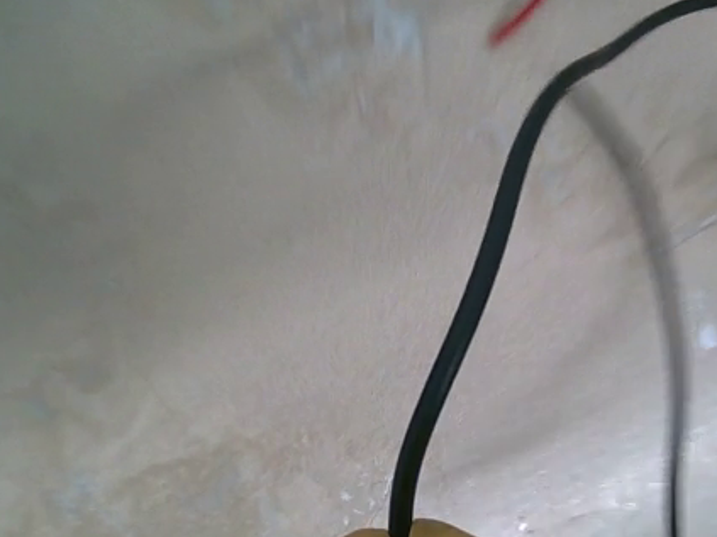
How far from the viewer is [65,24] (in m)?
0.205

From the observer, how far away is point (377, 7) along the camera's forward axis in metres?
0.199

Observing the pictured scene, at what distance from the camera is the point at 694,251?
194 millimetres

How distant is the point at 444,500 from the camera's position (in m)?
0.200

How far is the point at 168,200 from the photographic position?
20.4 centimetres

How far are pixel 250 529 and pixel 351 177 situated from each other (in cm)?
11.4

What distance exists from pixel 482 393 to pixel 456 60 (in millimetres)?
100

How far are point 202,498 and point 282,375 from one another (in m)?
0.047

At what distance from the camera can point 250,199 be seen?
0.202m

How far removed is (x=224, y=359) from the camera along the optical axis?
203 mm

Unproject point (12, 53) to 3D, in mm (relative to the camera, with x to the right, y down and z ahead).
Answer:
(-103, -64, 206)

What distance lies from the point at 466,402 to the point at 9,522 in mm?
150

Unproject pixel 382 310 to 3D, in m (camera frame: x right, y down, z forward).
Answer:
(0.007, 0.013, 0.200)

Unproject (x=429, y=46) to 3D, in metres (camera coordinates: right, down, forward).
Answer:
(0.021, -0.065, 0.198)

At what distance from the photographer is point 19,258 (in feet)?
0.679

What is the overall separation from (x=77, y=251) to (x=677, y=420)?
0.191 meters

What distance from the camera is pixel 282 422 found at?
0.665ft

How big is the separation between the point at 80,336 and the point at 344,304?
8.2 cm
